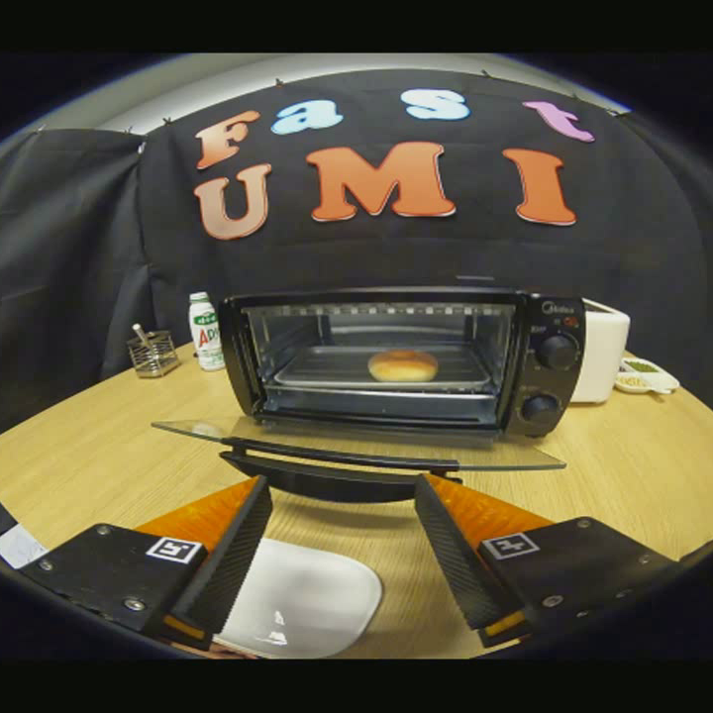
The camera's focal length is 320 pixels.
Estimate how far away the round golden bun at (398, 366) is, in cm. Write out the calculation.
True size ≈ 8.1 cm
Edges: (367, 366), (438, 366)
Size in the image = 438 - 367 = 71 px
Depth = focal length × true size / size in the image = 320 × 8.1 / 71 = 36.5 cm
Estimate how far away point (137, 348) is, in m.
0.641
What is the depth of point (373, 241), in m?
0.786
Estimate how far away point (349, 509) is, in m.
0.253
